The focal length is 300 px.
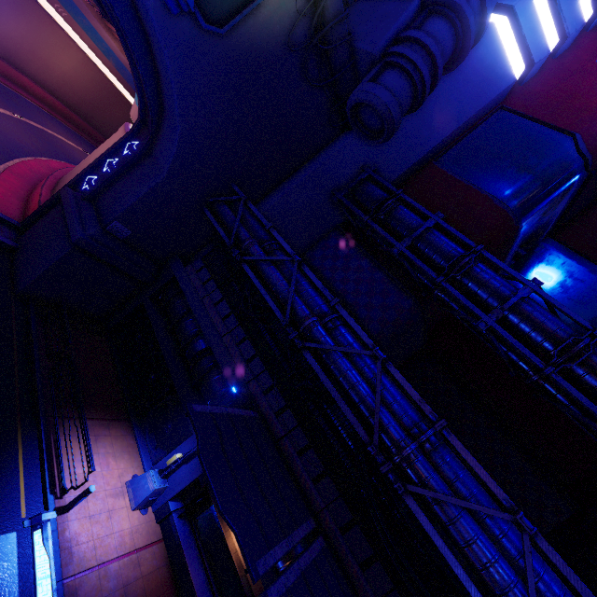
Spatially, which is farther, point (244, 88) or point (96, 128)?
point (96, 128)

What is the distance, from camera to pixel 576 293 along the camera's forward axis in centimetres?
1994

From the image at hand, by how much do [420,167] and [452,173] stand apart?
1957 millimetres

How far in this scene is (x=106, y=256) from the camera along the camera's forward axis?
1407 centimetres

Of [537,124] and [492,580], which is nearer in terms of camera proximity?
[492,580]

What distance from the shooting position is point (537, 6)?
17.2 meters

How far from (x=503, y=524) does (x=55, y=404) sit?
49.0 ft

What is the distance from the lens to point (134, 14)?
1149 centimetres

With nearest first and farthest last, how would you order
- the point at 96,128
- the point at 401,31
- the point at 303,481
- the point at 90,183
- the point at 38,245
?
the point at 303,481 → the point at 401,31 → the point at 38,245 → the point at 90,183 → the point at 96,128

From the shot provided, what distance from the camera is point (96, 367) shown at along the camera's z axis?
14172mm

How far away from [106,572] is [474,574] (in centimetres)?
1043

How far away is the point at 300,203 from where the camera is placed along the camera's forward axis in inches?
680

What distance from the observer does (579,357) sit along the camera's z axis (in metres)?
10.6

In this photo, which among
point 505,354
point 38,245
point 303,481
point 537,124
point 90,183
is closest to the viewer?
point 303,481

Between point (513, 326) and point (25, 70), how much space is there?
49845mm

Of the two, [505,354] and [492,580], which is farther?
[505,354]

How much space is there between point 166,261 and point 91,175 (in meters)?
5.80

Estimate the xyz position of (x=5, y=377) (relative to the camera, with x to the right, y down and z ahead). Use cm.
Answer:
(-1036, 278, 1054)

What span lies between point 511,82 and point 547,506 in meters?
23.9

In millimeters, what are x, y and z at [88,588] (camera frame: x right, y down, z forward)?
(-5885, 8104, 8352)

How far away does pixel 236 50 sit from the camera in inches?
467

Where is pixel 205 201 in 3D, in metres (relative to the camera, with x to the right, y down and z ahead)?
(-4.83, -5.07, 15.54)

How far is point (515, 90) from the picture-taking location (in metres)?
18.2
